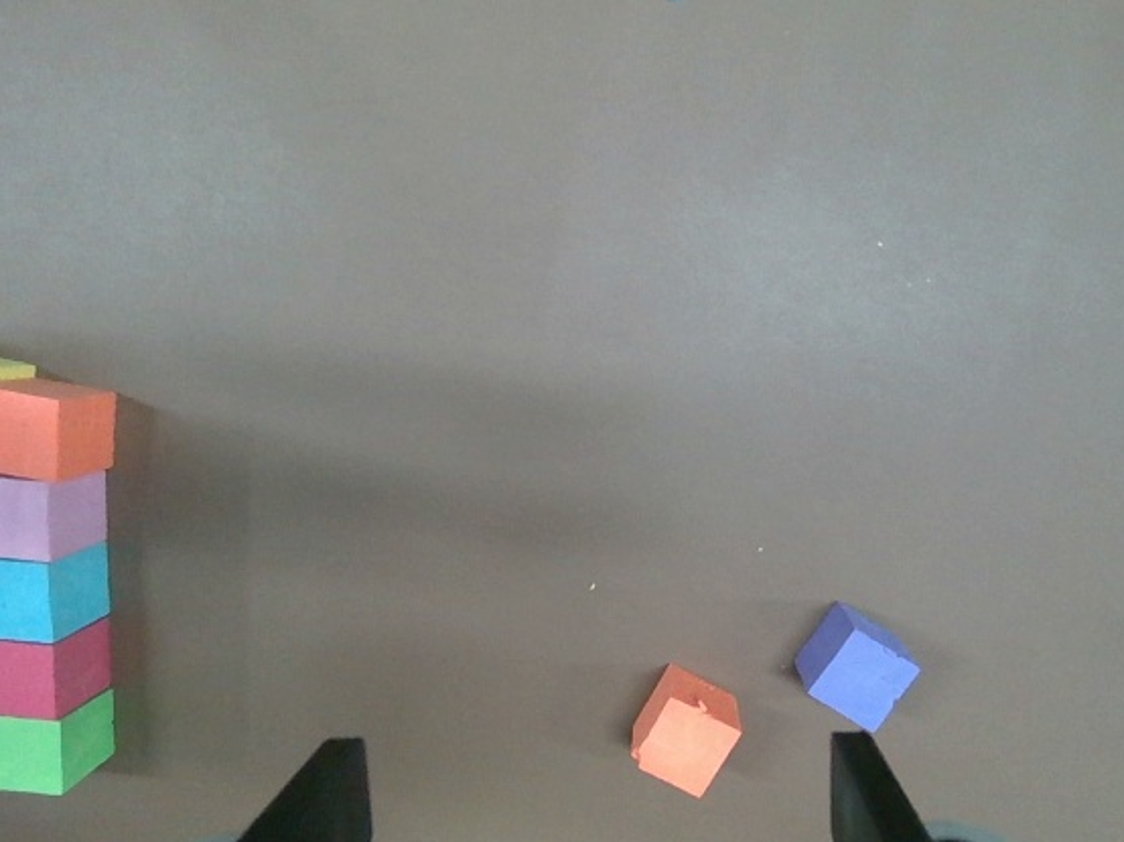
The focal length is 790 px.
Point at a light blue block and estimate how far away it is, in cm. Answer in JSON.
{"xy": [51, 601], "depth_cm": 55.4}
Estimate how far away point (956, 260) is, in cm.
55.7
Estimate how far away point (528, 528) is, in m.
0.598
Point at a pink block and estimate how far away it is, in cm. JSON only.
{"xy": [47, 678], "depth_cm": 56.5}
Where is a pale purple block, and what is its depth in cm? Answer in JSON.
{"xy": [51, 520], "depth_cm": 54.5}
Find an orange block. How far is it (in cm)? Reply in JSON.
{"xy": [686, 729], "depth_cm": 56.3}
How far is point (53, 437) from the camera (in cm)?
53.0
